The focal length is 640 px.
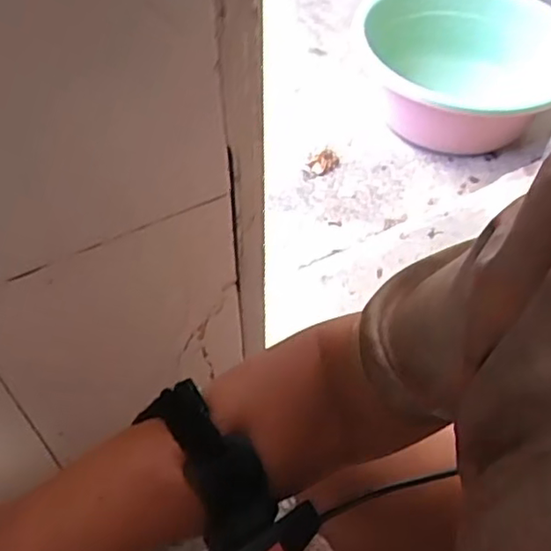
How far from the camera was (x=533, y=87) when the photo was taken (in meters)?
1.394

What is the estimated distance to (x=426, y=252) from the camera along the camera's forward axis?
1.086 metres

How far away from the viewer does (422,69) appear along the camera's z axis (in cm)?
145.3

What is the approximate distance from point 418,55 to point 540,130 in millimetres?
332

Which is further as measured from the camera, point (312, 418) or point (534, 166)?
point (534, 166)

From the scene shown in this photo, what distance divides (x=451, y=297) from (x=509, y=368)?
0.050 m

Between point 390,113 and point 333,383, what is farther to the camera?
point 390,113

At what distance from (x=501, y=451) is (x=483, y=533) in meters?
0.051

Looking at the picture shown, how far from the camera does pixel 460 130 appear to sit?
1322 millimetres

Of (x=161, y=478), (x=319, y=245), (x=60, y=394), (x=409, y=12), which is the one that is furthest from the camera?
(x=409, y=12)

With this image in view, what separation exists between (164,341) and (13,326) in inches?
5.57

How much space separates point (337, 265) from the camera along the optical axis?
3.564ft

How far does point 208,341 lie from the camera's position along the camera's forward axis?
593 millimetres

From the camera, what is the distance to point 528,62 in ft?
4.643

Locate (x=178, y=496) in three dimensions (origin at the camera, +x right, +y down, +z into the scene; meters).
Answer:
(-0.048, 0.109, 0.315)

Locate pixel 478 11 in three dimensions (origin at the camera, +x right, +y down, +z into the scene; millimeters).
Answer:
(467, -608, 1447)

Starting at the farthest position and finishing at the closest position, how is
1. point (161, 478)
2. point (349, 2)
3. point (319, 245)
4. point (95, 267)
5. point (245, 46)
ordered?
point (349, 2)
point (319, 245)
point (95, 267)
point (245, 46)
point (161, 478)

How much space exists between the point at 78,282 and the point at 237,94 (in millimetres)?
178

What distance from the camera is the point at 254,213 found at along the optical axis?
0.495 m

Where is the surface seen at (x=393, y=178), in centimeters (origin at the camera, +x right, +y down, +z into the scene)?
(24.0, -19.8, 129.1)

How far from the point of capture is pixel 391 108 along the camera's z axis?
3.938 ft

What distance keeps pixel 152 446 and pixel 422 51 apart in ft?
4.388

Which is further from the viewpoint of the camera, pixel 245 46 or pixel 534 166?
pixel 534 166
